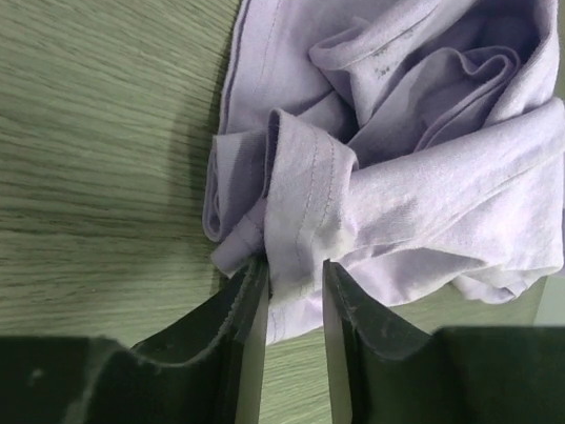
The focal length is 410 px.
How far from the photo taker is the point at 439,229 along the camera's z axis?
167 millimetres

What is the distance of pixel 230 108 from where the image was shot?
149 mm

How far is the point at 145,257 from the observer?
14.7 cm

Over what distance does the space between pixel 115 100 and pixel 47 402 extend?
4.45 inches

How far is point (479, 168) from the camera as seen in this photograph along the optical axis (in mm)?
166

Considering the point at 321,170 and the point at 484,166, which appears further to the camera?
the point at 484,166

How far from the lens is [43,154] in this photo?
0.118 meters

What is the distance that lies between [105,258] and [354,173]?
89mm

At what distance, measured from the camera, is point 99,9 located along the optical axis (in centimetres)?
11.9

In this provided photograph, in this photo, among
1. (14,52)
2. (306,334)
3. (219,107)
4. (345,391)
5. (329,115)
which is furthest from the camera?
(306,334)

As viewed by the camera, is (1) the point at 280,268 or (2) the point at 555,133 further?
(2) the point at 555,133

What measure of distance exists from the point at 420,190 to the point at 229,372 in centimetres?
11.0

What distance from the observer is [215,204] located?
152 mm

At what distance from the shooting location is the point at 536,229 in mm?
209

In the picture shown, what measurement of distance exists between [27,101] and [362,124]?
12.4cm

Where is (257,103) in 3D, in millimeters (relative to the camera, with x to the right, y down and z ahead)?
(-10, -42, 162)

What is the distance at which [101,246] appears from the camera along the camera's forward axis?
13.5 cm

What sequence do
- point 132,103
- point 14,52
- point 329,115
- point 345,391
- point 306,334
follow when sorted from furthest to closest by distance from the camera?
point 306,334
point 329,115
point 132,103
point 14,52
point 345,391

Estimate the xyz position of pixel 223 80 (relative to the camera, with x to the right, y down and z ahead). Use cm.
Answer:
(-2.2, -4.8, 15.3)

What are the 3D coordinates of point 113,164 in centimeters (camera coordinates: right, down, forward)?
(-5.3, -1.5, 13.2)
